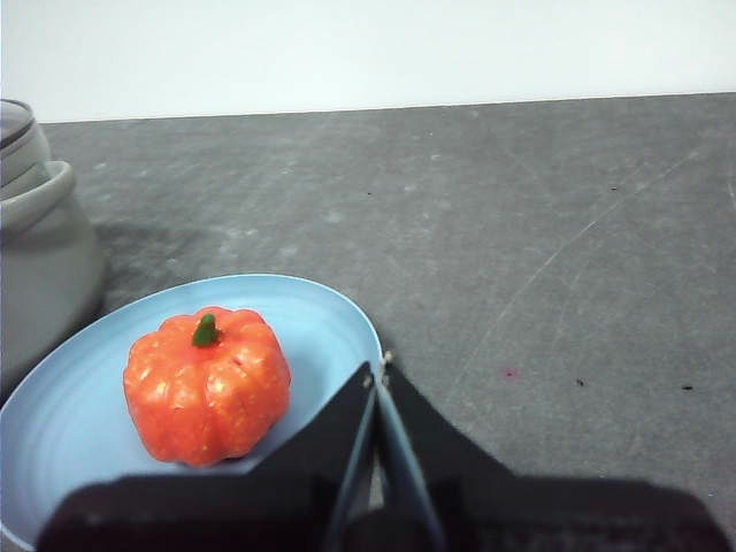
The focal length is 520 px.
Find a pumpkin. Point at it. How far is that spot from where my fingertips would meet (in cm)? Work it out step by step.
Where the fingertips would meet: pixel (376, 374), depth ≈ 13.4 cm
Pumpkin: pixel (207, 385), depth ≈ 23.1 cm
Forward = object depth − fingertip depth = 23.1 − 13.4 = 9.7 cm
Right of the fingertips ≈ -7.5 cm
Down from the fingertips ≈ 2.3 cm
Straight-line distance = √(forward² + right² + down²) = √(9.7² + (-7.5)² + 2.3²) = 12.5 cm
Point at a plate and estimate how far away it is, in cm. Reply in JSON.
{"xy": [69, 427], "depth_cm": 28.5}
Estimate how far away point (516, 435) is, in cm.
25.8
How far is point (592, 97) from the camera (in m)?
0.686
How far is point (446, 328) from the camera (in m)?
0.329
